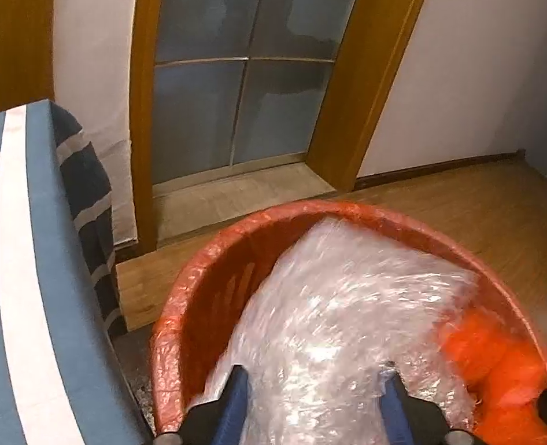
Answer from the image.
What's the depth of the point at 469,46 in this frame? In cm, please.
The depth is 149.9 cm.

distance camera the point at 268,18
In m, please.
Depth: 1.221 m.

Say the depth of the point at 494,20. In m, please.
Approximately 1.447 m.

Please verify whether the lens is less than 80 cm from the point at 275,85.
No.

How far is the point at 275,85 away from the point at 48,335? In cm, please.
That's roughly 146.2 cm.

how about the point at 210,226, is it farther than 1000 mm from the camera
Yes.

